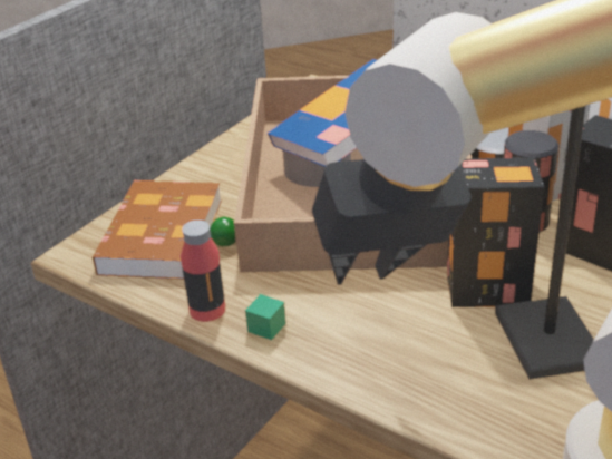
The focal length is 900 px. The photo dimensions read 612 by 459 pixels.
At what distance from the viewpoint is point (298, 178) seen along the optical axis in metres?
1.270

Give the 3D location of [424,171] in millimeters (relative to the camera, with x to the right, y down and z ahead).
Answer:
(89, -44, 672)

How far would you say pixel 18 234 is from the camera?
127.6cm

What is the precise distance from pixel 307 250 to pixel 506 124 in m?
0.475

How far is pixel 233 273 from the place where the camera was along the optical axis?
1.118m

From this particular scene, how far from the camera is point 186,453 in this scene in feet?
5.982

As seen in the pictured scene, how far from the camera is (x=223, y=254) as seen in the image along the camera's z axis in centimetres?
115.2

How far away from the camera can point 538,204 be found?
956mm

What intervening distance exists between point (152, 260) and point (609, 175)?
1.806 feet

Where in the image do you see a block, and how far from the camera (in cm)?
[265,316], 99.6 cm

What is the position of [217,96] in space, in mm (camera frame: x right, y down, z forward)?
(-154, -233, 1562)

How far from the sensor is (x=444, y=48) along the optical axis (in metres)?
0.657

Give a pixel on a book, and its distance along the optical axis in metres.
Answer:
[154,228], 1.156 metres

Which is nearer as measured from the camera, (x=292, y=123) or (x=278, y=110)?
(x=292, y=123)

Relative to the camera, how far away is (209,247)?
100.0 centimetres

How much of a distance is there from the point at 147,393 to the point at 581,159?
3.103 ft

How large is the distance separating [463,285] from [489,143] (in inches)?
13.01

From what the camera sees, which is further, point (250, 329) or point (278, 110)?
point (278, 110)
